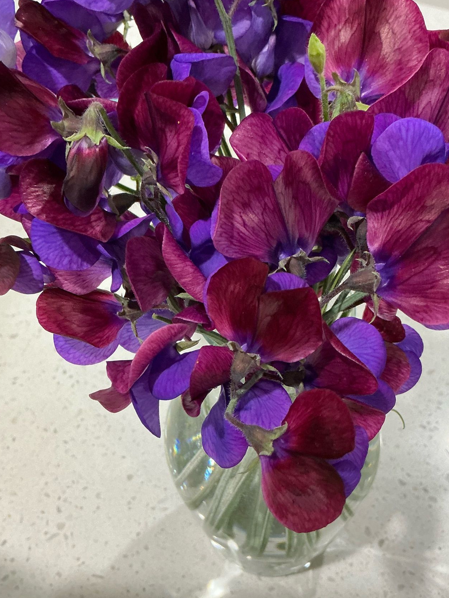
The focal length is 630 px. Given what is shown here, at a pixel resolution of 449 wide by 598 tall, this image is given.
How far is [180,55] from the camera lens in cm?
27

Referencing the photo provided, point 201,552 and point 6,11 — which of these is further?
point 201,552

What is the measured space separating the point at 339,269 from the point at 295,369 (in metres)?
0.06

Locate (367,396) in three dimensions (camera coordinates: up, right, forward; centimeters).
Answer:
(-5, 7, 33)

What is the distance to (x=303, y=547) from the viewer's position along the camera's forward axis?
0.51 meters

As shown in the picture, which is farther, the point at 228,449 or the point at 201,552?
the point at 201,552

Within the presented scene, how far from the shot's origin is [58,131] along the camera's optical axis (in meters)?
0.27

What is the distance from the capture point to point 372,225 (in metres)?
0.27

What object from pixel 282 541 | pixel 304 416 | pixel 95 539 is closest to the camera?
pixel 304 416

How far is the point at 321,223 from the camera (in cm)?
28

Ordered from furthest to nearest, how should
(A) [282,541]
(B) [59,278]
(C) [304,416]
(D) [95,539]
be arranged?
(D) [95,539] → (A) [282,541] → (B) [59,278] → (C) [304,416]

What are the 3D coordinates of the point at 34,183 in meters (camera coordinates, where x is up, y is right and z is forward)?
(0.05, -0.09, 0.28)

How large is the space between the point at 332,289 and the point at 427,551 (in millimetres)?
382

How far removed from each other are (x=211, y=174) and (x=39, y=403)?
476 mm

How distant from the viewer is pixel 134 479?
631mm

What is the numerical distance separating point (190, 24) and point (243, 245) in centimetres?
12

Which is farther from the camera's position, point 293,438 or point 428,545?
point 428,545

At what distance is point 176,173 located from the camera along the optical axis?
0.29 metres

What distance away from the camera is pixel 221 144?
39 cm

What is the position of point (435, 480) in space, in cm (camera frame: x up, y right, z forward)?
(-18, 20, 61)

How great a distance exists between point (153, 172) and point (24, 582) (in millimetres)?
449

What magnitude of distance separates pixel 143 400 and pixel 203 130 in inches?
5.9

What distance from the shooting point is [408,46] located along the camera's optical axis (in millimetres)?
297
